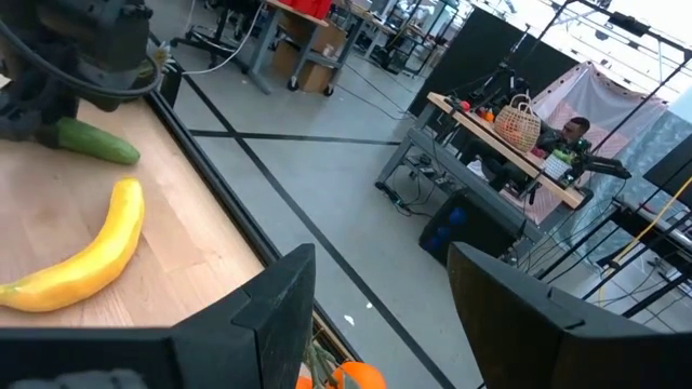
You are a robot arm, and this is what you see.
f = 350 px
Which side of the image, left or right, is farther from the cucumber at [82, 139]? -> right
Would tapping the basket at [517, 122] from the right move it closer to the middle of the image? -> yes
